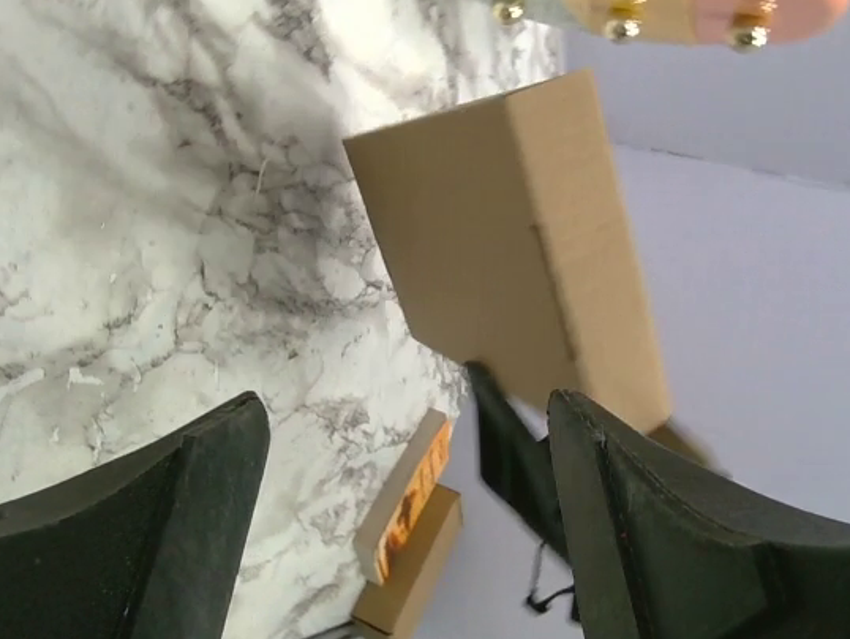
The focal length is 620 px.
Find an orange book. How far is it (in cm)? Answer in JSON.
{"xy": [383, 536], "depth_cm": 62.6}
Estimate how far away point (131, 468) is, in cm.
9.4
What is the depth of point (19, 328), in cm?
22.8
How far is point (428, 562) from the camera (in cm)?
72.1
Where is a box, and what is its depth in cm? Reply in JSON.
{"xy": [389, 609], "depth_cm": 67.4}
